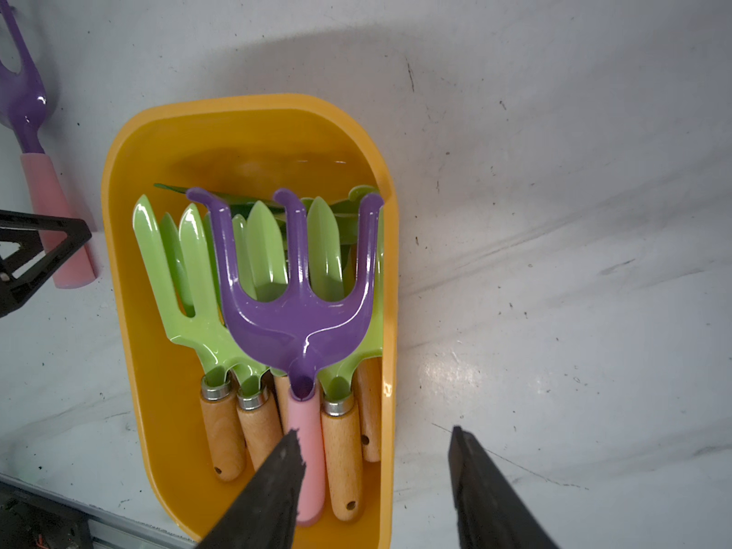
1. Does the point at column 35, row 473 lie beyond 20 cm of the camera?
yes
2. How far is the point at column 509, row 159 to the point at column 242, row 115?
Best guess: 13.6 cm.
3. the depth at the point at column 290, row 231?
The camera is 13.9 cm from the point at column 290, row 231.
